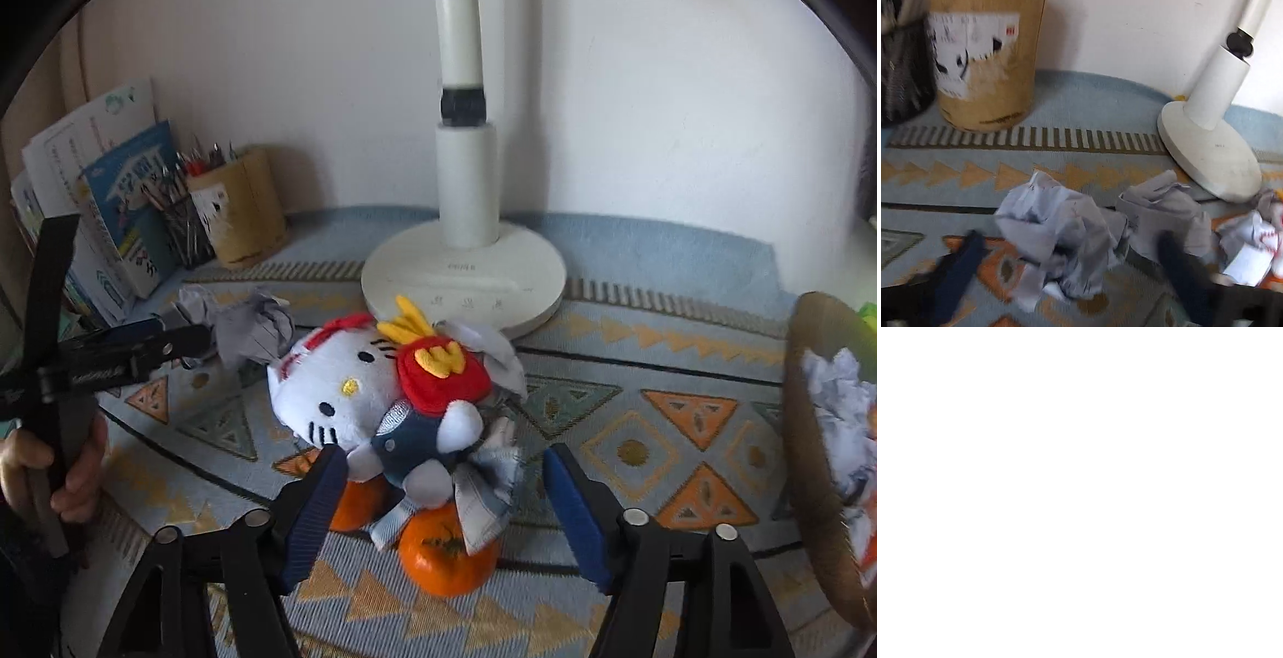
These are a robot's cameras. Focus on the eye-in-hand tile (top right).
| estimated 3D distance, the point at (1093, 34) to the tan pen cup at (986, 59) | 13.9 centimeters |
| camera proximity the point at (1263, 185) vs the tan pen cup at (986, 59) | the tan pen cup at (986, 59) |
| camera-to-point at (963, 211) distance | 13.2 centimeters |
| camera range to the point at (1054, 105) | 22.9 centimeters |
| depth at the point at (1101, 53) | 24.3 centimeters |
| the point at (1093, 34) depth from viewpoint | 22.4 centimeters |
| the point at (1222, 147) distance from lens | 23.1 centimeters |
